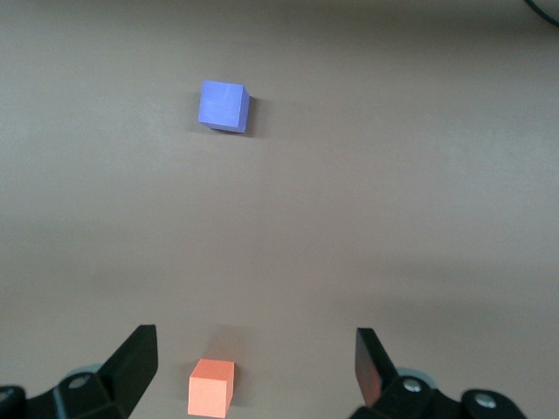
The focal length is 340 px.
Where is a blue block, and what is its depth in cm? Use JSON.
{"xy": [224, 100], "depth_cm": 48.2}
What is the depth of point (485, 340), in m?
0.549
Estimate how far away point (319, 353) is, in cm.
56.8
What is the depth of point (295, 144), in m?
0.538
